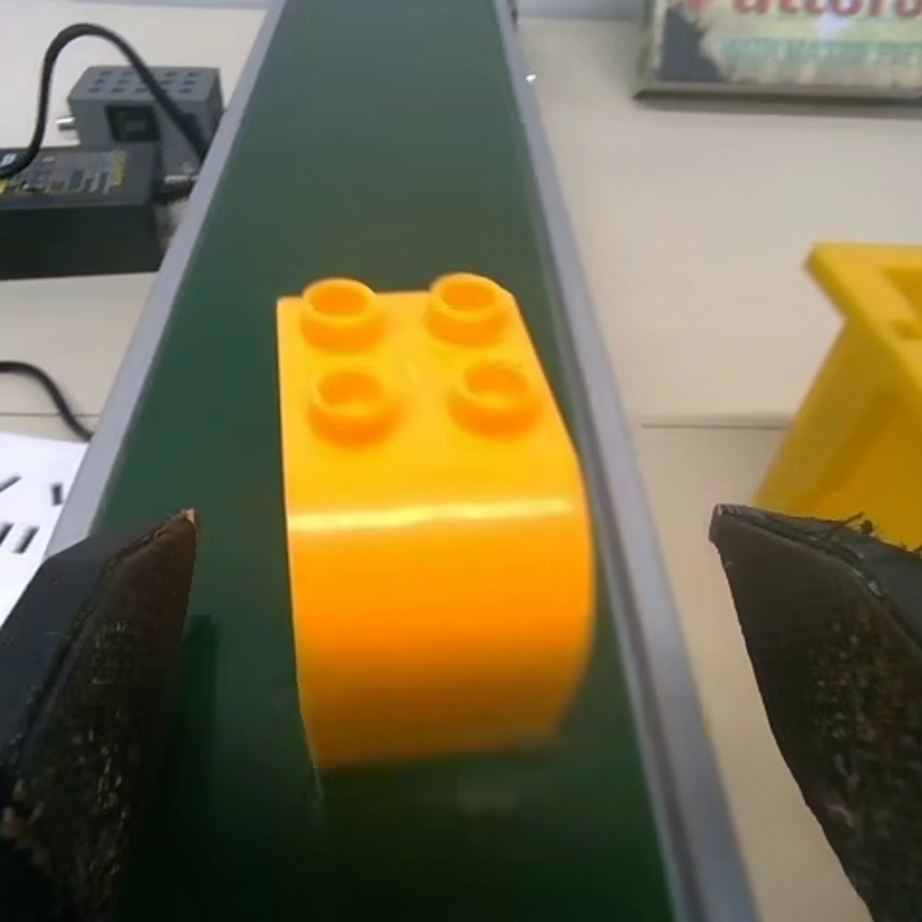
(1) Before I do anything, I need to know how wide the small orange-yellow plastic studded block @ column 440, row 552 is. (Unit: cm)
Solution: 3 centimetres
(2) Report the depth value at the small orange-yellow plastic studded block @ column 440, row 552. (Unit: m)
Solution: 0.08 metres
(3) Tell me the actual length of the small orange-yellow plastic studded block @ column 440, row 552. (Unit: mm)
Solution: 61 millimetres
